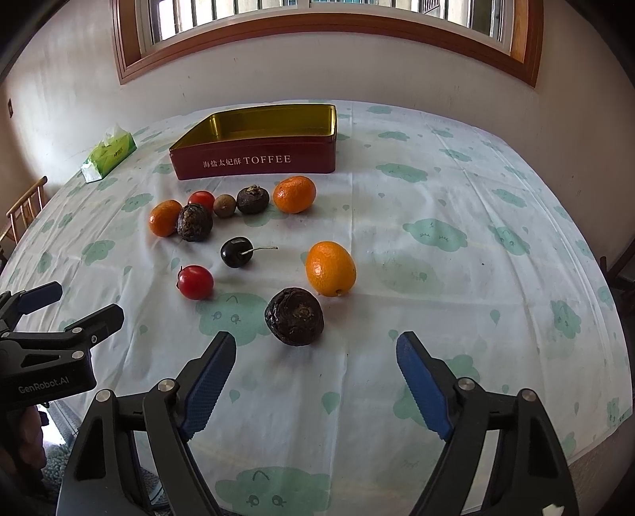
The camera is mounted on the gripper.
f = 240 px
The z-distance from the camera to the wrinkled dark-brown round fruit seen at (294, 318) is 5.8 inches.
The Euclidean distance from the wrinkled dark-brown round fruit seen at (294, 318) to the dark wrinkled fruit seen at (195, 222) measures 5.5 inches.
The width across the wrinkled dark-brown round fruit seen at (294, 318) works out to 1.4 inches.
